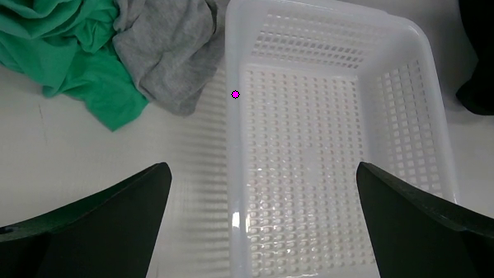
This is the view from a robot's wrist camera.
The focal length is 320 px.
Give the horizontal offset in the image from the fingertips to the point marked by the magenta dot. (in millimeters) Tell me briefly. Roughly 27 mm to the left.
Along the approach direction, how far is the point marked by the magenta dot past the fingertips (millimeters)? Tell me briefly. About 137 mm along the axis.
